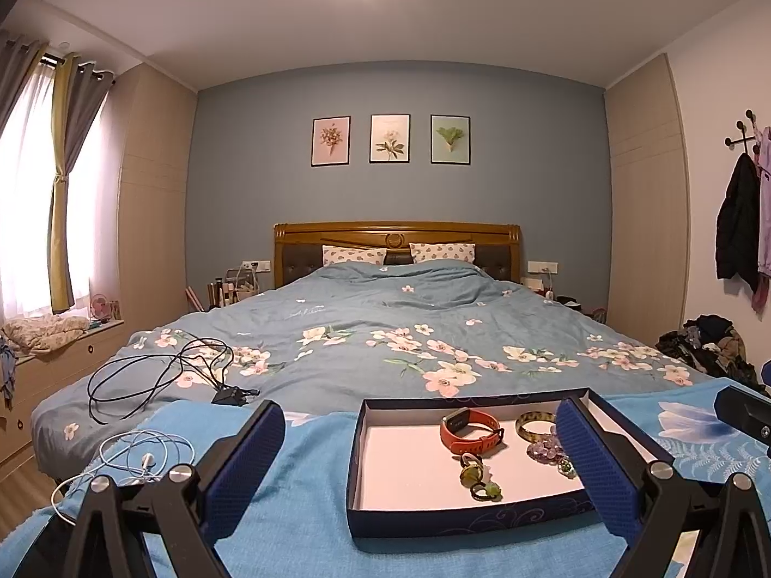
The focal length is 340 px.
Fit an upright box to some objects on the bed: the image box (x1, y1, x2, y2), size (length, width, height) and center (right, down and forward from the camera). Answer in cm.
1. dark blue box lid: [347, 388, 673, 538]; [27.4, 2.2, 2.6]; [10.7, 17.2, 20.5] cm

